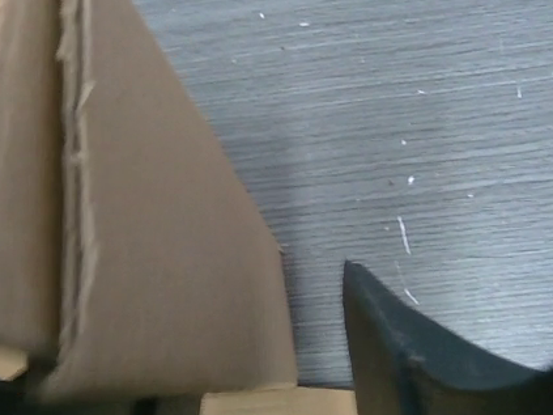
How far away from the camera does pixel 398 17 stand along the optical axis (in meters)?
0.242

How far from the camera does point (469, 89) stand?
0.232 metres

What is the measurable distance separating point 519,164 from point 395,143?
0.055 m

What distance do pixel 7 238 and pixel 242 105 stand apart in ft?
0.653

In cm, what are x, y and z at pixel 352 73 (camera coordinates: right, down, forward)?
(3.6, -6.3, 24.1)

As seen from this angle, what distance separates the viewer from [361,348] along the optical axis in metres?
0.119

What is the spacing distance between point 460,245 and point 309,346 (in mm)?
79

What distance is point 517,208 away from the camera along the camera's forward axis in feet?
0.726

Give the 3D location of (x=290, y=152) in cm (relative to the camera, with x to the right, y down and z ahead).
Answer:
(0.7, -2.5, 23.9)

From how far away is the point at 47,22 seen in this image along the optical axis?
68 millimetres

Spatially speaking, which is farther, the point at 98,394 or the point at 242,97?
the point at 242,97

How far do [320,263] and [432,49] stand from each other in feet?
0.367

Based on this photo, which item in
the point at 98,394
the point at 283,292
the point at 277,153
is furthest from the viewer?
the point at 277,153

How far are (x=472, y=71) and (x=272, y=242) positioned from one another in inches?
4.77

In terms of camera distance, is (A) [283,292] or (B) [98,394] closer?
(B) [98,394]

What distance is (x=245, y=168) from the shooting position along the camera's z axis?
240 millimetres

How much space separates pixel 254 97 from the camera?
0.245 m

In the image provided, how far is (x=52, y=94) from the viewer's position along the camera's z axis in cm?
6.6

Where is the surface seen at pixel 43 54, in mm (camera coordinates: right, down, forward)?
(-30, -20, 66)

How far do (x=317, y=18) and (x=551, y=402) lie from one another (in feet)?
0.763

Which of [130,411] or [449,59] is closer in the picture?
[130,411]

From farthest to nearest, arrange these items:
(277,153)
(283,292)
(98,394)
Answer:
(277,153)
(283,292)
(98,394)

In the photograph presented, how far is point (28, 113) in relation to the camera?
6.1cm
